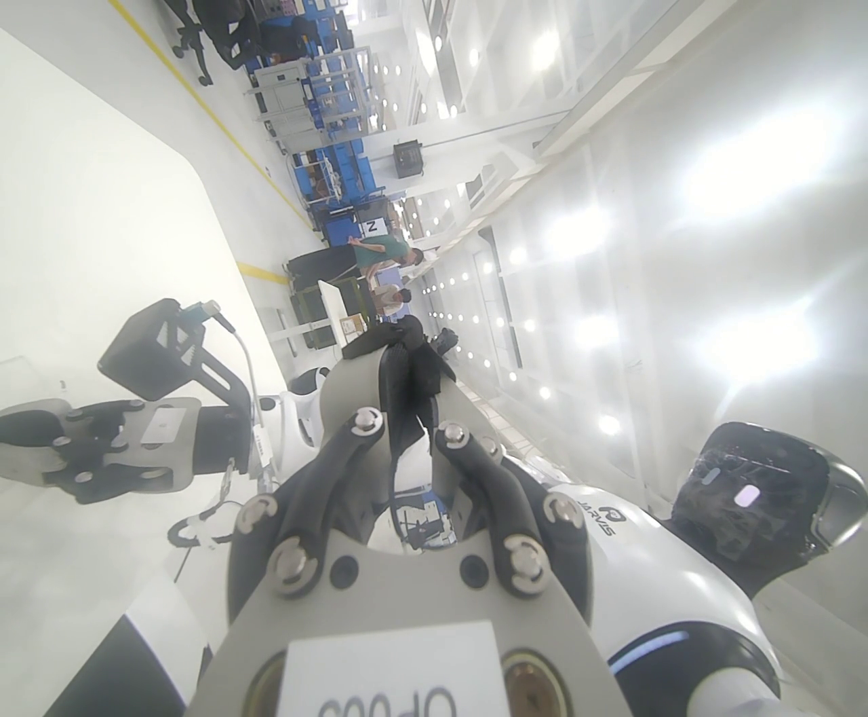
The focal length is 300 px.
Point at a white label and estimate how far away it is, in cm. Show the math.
Pixel: (408, 673)
Edge pixels: (285, 669), (500, 669)
Span in the image = 500 − 285 = 215 px
Actual span ≈ 3.5 cm
Distance = focal length × actual span ÷ span in the image = 300 × 3.5 ÷ 215 = 4.9 cm
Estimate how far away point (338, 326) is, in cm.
223.5
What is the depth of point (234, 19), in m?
2.63
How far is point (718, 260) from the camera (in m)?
3.16
